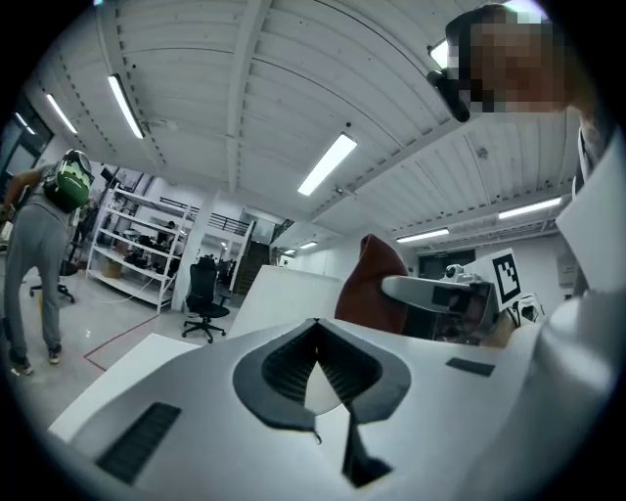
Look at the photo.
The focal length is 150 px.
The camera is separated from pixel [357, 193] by 2.313 m.
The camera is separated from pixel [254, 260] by 5.145 m.
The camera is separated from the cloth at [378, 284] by 0.159 m.
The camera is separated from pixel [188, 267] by 2.351 m.
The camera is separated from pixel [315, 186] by 2.015 m.
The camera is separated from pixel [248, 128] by 1.607 m.
